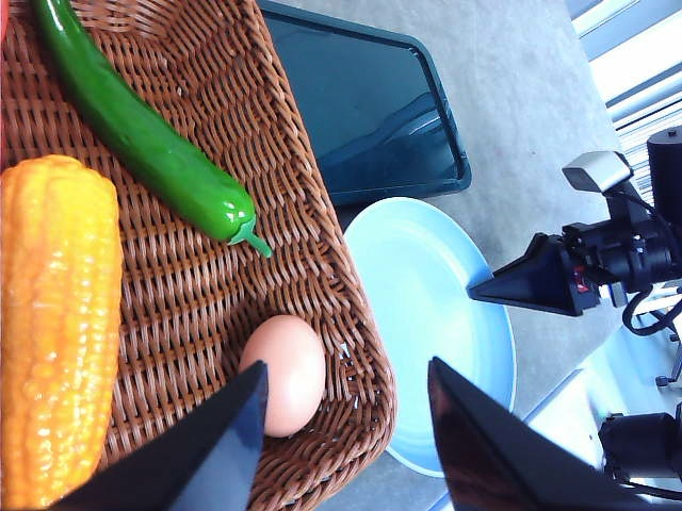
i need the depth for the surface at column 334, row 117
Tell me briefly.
Looks like 38.2 cm.

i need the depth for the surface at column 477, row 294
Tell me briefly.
Looks like 40.8 cm.

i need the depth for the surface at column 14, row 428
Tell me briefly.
Looks like 15.8 cm.

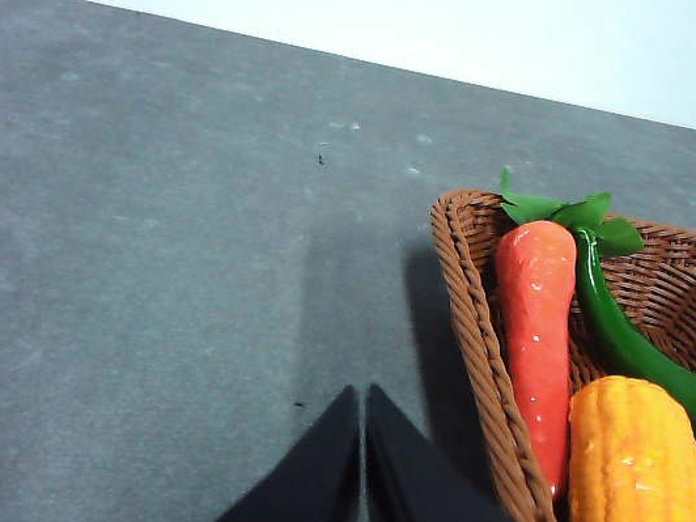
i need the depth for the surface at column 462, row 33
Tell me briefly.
Looks like 70.0 cm.

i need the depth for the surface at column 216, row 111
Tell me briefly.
Looks like 50.7 cm.

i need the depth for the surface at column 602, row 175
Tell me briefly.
Looks like 57.4 cm.

